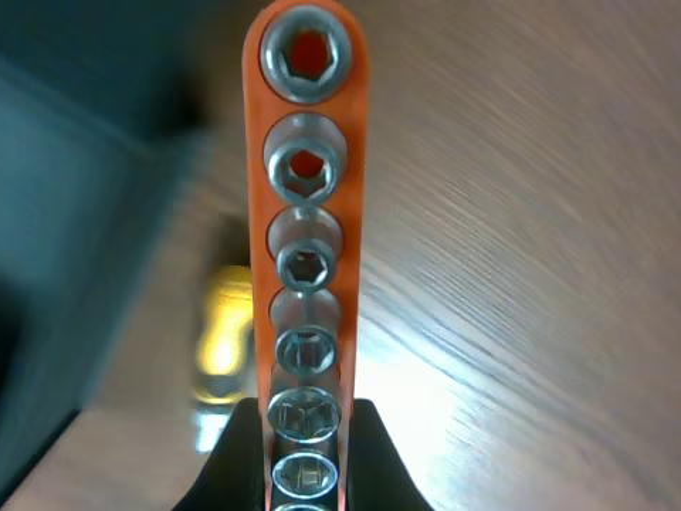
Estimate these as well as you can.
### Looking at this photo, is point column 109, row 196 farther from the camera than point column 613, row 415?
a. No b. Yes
a

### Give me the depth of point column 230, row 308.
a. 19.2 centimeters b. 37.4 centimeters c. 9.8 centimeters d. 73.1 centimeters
a

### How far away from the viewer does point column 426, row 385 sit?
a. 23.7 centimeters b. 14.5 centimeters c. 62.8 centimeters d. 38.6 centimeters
a

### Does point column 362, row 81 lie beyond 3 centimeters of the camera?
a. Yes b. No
a

